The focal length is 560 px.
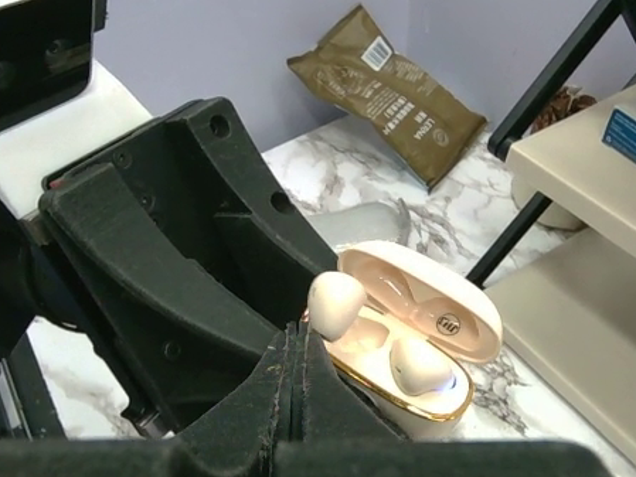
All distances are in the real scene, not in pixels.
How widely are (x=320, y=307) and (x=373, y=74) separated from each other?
0.72m

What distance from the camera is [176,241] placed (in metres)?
0.18

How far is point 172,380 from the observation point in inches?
6.89

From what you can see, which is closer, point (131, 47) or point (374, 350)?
point (374, 350)

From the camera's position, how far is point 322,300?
5.93 inches

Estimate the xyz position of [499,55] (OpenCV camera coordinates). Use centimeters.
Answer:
(26.0, -26.2, 80.8)

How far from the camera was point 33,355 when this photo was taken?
0.63 meters

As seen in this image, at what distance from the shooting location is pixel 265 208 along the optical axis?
0.18 meters

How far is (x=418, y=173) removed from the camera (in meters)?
0.76

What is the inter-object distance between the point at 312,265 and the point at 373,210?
0.57 metres

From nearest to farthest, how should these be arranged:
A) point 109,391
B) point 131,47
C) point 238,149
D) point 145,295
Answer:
1. point 145,295
2. point 238,149
3. point 109,391
4. point 131,47

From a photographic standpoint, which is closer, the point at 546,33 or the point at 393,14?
the point at 546,33

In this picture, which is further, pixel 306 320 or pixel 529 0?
pixel 529 0

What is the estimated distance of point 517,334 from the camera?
578mm

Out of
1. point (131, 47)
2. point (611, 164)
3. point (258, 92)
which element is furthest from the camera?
point (258, 92)

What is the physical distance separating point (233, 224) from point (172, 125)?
0.04 metres

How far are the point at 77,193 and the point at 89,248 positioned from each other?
16 millimetres

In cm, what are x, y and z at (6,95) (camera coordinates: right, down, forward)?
(-8.7, -4.0, 15.7)

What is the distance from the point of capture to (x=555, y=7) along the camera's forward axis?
69.9cm

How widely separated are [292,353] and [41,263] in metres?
0.10

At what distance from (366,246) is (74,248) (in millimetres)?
82

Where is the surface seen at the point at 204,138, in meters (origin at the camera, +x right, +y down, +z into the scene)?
(-0.036, -0.032, 0.179)

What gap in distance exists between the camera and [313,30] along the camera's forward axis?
83.8cm
